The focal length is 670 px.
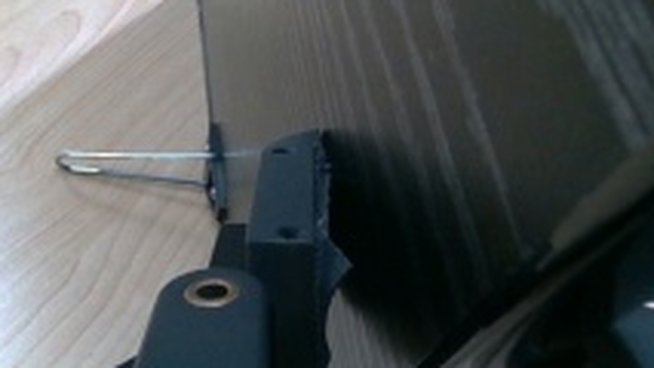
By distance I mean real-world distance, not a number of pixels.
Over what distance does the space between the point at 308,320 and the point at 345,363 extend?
0.035 meters

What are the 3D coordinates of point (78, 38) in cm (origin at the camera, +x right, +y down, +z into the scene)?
(-12.8, -7.5, 34.1)

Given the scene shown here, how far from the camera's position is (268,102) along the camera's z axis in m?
0.199

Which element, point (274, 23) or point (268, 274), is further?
point (274, 23)

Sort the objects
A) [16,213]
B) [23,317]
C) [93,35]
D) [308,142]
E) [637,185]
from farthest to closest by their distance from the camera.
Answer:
[93,35], [16,213], [23,317], [308,142], [637,185]

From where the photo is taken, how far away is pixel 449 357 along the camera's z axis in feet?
0.247

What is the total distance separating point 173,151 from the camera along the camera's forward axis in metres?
0.333

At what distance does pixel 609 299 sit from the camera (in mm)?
62

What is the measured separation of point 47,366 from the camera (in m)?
0.256

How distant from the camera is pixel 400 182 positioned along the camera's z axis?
0.086 m

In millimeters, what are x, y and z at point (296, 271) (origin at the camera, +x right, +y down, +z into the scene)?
(-4, 11, 83)

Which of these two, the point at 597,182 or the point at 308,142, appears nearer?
the point at 597,182

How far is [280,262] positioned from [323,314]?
0.038 feet

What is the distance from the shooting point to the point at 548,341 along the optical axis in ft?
0.231

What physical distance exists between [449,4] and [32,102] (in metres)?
0.283

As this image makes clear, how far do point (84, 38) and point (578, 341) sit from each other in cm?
32.3

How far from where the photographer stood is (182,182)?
326mm

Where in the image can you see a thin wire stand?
(130, 167)
